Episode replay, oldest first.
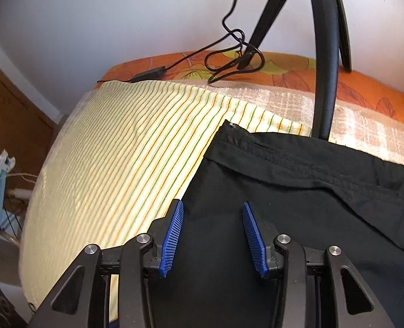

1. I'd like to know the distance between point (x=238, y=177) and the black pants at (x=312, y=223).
around 61 mm
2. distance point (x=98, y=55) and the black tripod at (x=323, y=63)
around 470 mm
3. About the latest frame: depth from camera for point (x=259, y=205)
around 113 mm
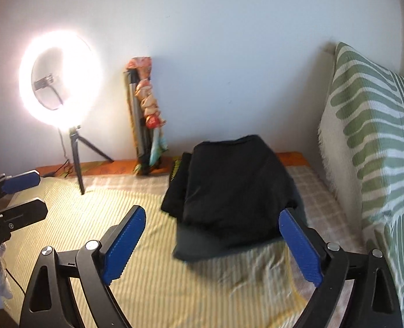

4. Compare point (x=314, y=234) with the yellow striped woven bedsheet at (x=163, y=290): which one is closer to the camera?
point (x=314, y=234)
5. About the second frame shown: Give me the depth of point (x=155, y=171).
around 519 mm
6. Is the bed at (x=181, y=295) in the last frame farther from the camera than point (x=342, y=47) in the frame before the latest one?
yep
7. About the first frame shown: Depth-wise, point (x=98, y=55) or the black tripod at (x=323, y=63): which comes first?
the black tripod at (x=323, y=63)
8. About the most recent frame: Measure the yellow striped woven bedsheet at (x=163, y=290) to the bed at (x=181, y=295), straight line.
around 33 mm
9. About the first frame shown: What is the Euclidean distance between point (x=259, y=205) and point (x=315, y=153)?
around 57 mm
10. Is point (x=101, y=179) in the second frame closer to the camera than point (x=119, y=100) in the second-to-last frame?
nope
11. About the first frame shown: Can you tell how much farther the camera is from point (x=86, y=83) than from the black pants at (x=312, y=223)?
around 392 mm
